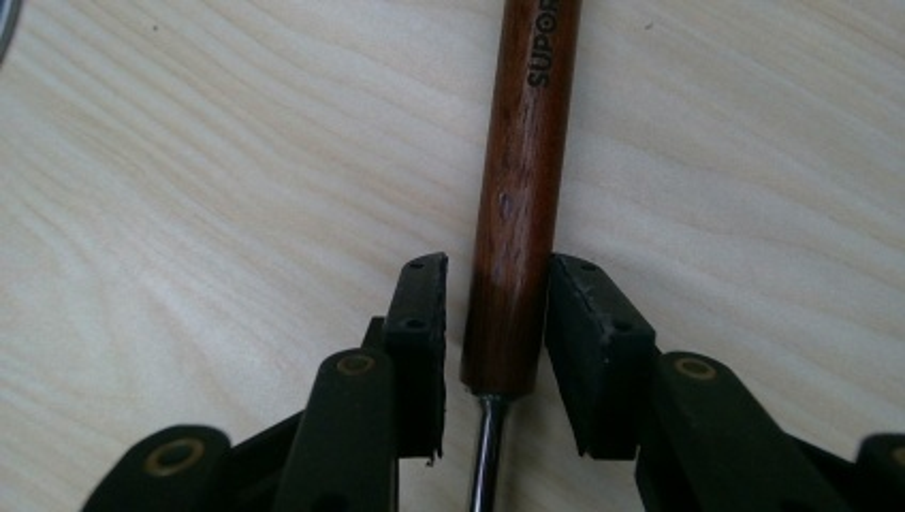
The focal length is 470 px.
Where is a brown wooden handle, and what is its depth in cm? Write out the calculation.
Location: (530, 116)
Opposite edges: (483, 192), (555, 200)
Size in pixels = sqrt((555 - 483)**2 + (200 - 192)**2) = 72 px
Physical size ~ 1.4 cm
Distance = focal length * physical size / size in pixels = 470 * 1.4 / 72 = 9.1 cm
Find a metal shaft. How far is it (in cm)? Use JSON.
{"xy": [494, 404], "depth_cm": 9.0}
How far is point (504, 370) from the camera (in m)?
0.09
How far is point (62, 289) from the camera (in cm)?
12.4
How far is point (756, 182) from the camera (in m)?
0.11
